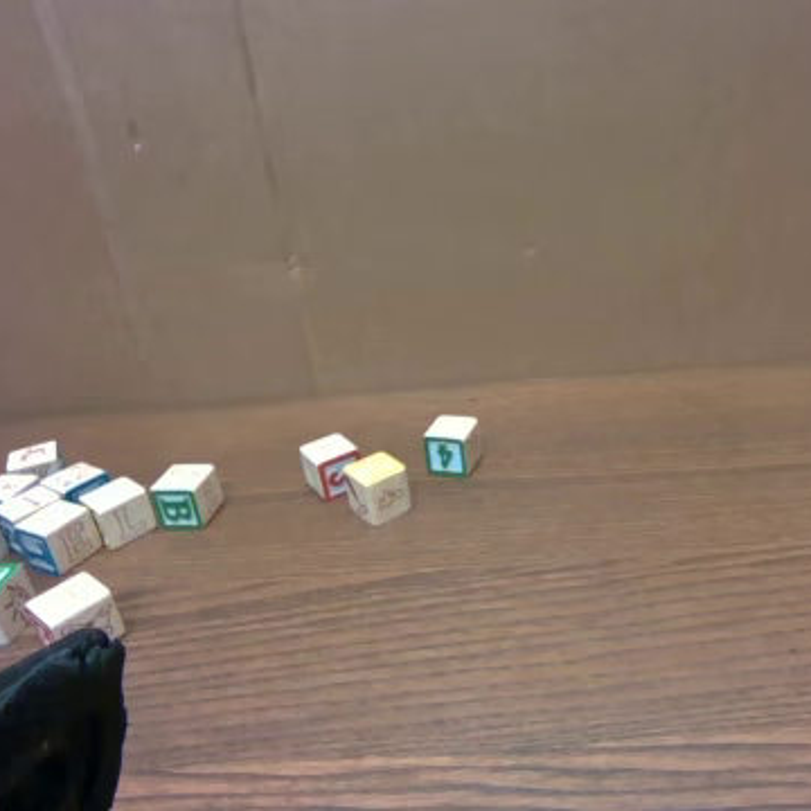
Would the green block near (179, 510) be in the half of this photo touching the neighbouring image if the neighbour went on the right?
no
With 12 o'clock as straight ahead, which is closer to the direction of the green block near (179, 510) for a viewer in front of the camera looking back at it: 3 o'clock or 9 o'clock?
3 o'clock
